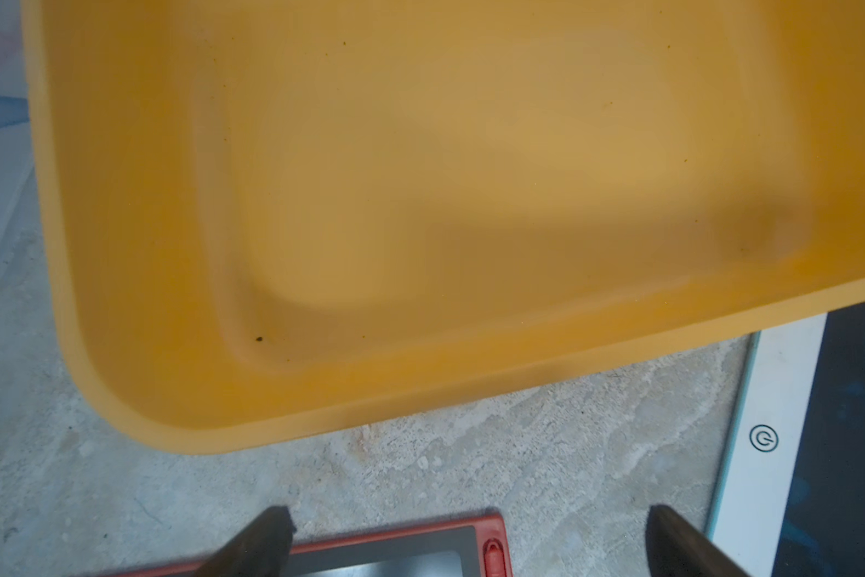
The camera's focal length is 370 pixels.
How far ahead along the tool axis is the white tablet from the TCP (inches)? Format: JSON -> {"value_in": 2.5}
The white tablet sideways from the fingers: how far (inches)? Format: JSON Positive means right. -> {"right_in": 7.8}
